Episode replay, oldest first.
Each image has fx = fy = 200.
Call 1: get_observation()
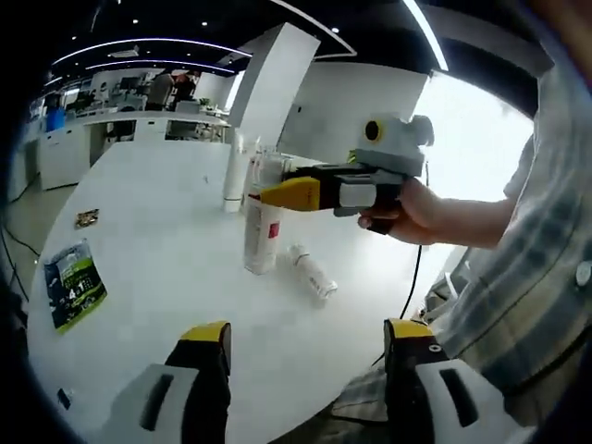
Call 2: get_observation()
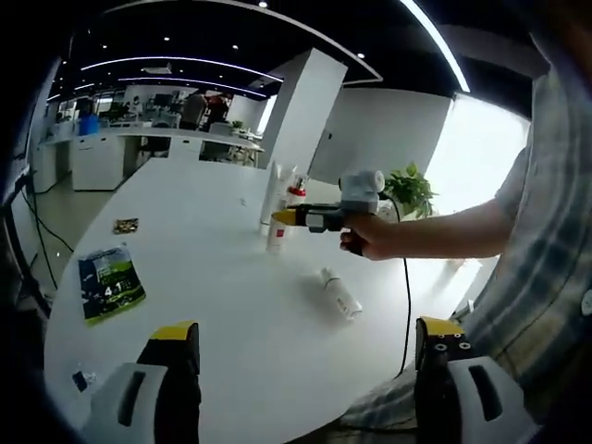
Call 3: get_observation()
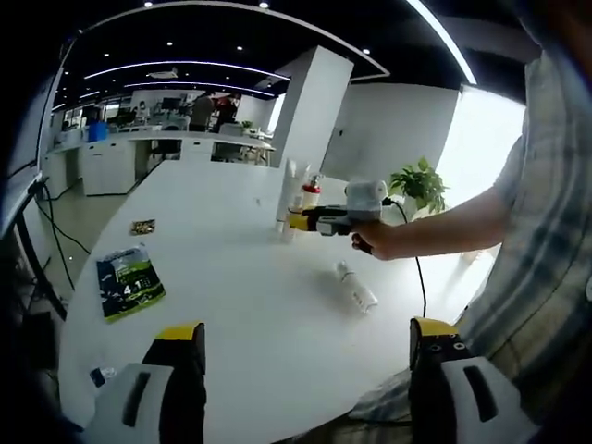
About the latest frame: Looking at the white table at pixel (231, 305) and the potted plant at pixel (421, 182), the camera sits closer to the white table.
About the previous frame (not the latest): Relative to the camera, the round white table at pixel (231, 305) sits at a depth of 26.0 cm.
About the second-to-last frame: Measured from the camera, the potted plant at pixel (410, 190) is 96.6 cm away.
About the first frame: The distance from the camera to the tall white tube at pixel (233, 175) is 36.8 cm.
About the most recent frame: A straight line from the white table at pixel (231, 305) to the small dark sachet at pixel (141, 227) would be 29.6 cm long.
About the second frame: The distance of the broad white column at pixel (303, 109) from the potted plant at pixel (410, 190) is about 220.7 cm.
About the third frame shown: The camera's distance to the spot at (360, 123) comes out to 296.4 cm.
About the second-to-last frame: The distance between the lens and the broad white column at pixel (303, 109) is 241.6 cm.
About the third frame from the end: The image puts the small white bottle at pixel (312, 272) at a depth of 31.8 cm.
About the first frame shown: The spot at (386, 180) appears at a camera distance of 16.6 cm.
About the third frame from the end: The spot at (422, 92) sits 173.2 cm from the camera.
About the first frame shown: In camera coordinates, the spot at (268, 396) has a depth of 15.0 cm.
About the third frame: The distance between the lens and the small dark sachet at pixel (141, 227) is 32.9 cm.
